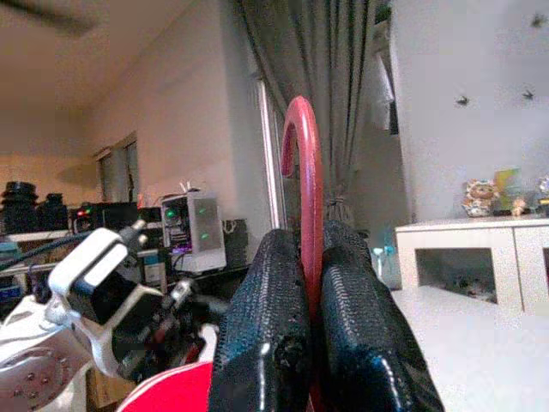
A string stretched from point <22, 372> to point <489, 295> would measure 42.7 inches.
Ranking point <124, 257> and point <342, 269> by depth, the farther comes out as point <124, 257>.
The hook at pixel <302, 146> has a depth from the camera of 3.0 inches.
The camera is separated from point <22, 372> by 10.6 inches.
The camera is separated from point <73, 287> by 8.9 inches.
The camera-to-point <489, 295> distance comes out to 38.4 inches.
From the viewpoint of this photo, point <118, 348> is 9.7 inches away.
